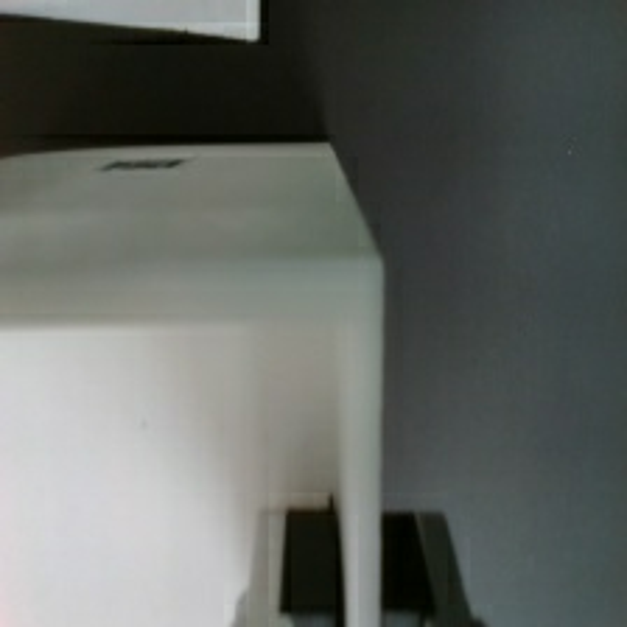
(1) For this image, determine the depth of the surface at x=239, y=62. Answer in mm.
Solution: About 164 mm.
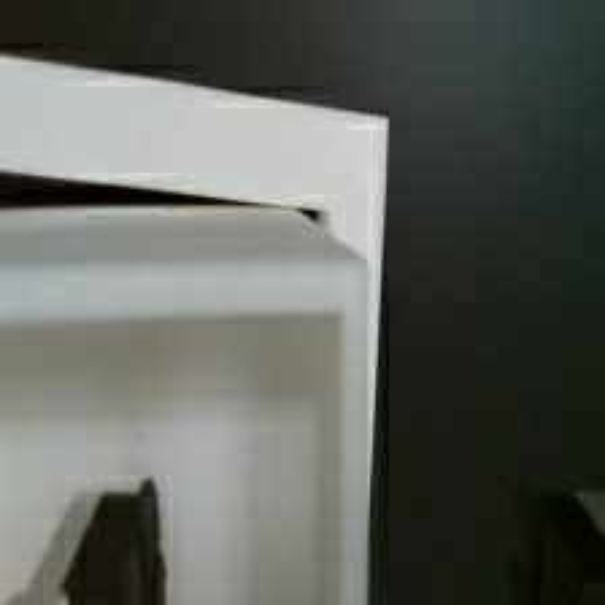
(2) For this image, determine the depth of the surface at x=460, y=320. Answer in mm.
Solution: About 194 mm.
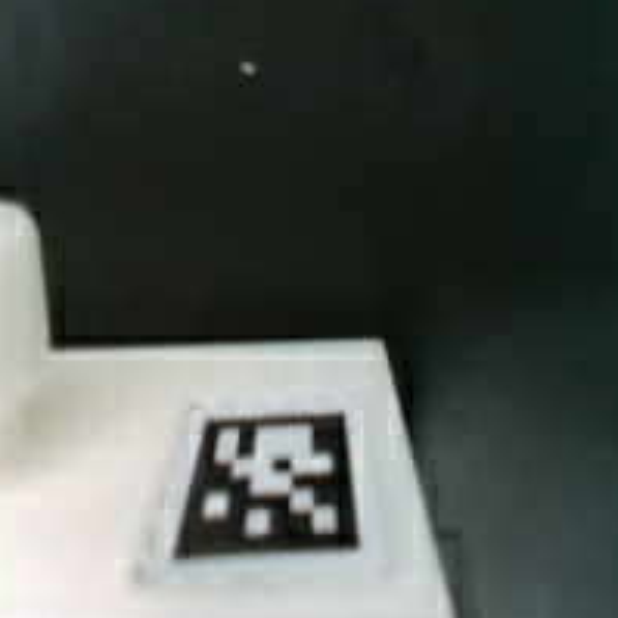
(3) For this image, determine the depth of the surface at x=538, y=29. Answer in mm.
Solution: About 85 mm.
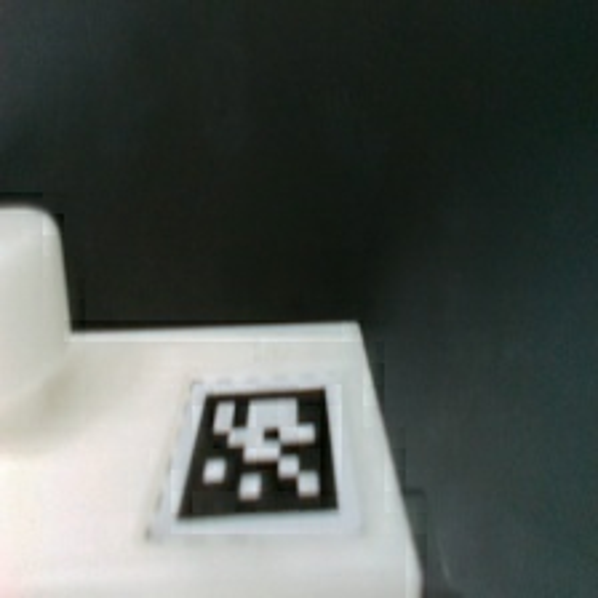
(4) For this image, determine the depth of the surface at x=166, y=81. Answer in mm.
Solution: About 97 mm.
